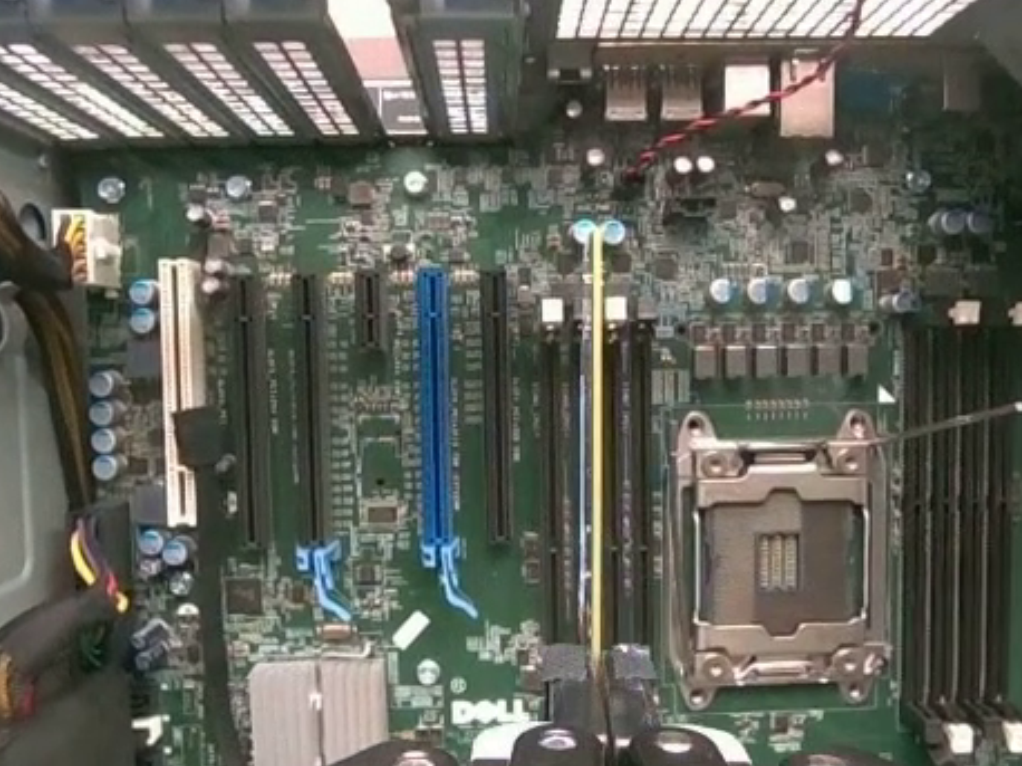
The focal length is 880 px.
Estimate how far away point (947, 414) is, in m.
0.303
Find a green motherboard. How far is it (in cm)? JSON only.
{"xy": [802, 282], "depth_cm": 29.4}
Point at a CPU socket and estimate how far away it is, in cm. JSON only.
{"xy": [777, 599], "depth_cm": 30.2}
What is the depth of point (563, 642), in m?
0.300
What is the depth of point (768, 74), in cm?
26.9
